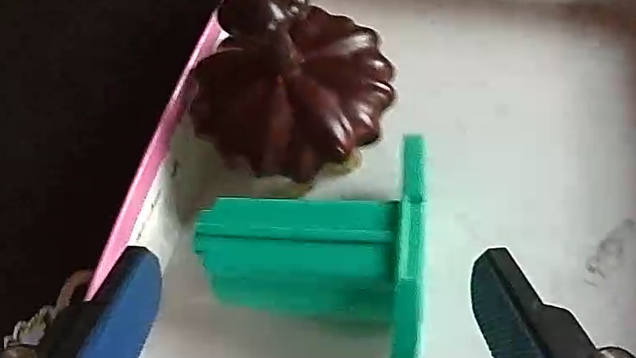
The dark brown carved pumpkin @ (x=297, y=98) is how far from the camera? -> ~146mm
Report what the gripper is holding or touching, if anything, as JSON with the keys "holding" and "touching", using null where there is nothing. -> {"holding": null, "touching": null}
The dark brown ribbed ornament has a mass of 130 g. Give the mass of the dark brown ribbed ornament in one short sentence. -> The dark brown ribbed ornament has a mass of 130 g.
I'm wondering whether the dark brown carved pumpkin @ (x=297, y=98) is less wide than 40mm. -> nope
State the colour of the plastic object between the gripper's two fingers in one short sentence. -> The plastic object is green.
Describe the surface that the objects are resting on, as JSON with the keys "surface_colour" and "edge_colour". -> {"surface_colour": "white", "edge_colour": "pink"}
